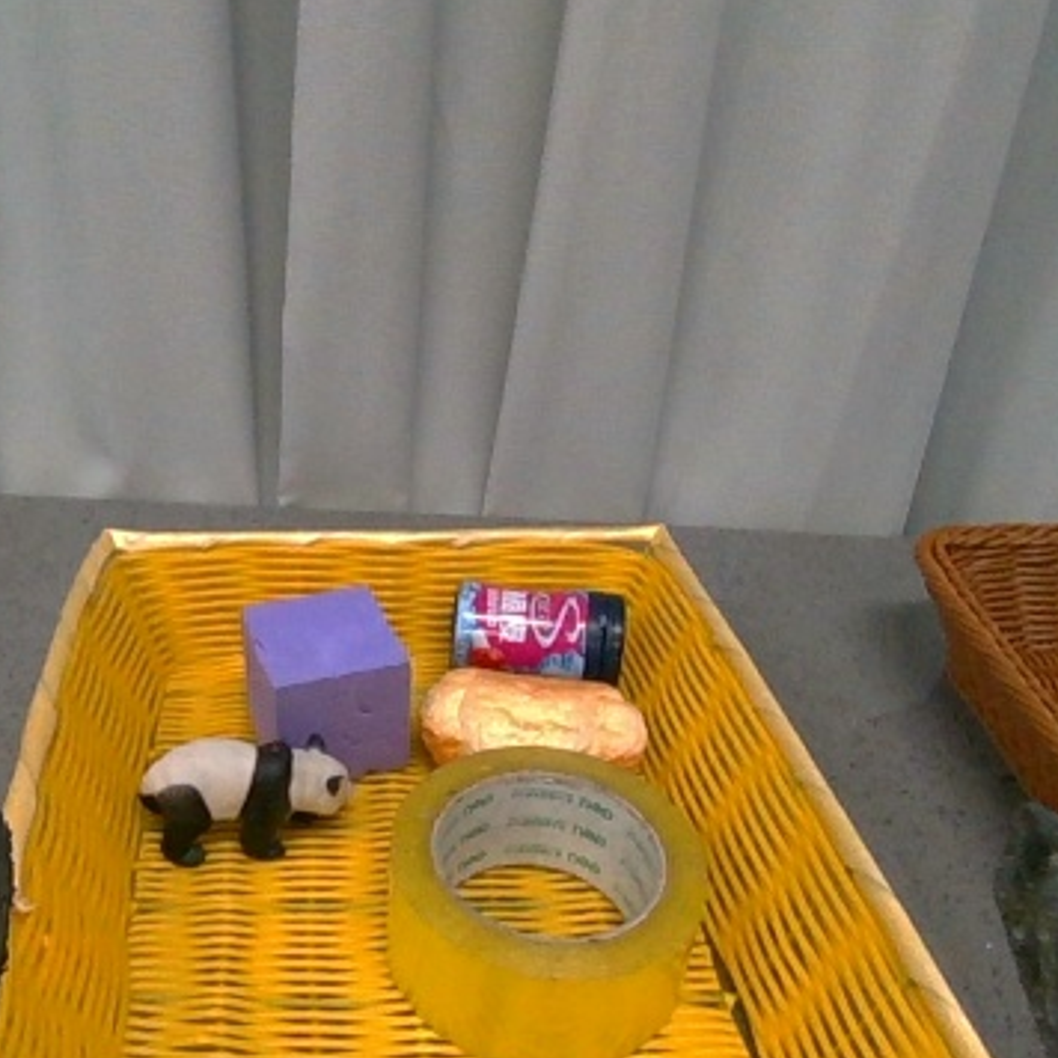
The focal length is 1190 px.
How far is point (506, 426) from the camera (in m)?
0.69
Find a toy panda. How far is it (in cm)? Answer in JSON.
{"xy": [203, 783], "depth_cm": 45.2}
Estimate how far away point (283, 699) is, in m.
0.47
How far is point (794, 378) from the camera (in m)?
0.68
